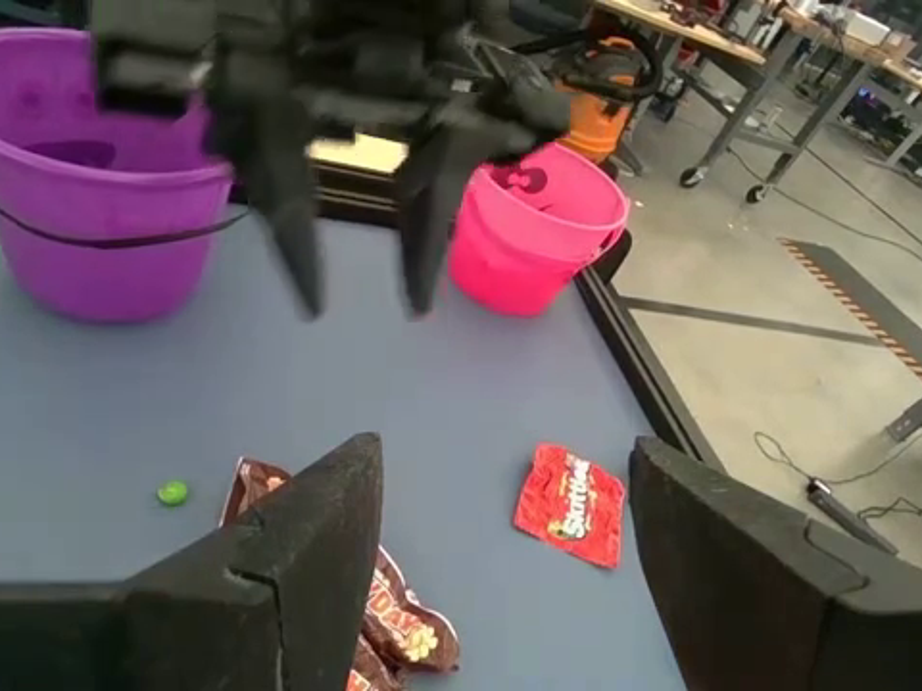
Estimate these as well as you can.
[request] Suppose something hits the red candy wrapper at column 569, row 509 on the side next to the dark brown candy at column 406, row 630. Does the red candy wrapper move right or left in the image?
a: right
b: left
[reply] a: right
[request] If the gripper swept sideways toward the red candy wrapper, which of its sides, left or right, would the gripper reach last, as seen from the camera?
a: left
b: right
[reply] b: right
